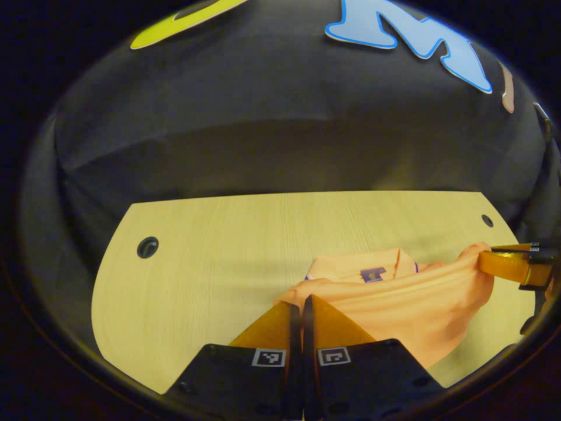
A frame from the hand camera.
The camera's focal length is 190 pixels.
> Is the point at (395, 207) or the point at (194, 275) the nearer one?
Looks like the point at (194, 275).
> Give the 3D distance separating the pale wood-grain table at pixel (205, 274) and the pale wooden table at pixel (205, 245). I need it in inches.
Estimated: 2.6 inches.
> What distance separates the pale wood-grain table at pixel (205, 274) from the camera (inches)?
The pale wood-grain table at pixel (205, 274) sits about 11.0 inches away.
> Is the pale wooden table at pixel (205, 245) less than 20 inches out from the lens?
Yes.
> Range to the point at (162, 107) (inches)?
That's 10.1 inches.
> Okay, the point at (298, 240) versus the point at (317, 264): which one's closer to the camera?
That's the point at (317, 264).
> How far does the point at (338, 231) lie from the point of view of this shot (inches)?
Its depth is about 13.5 inches.
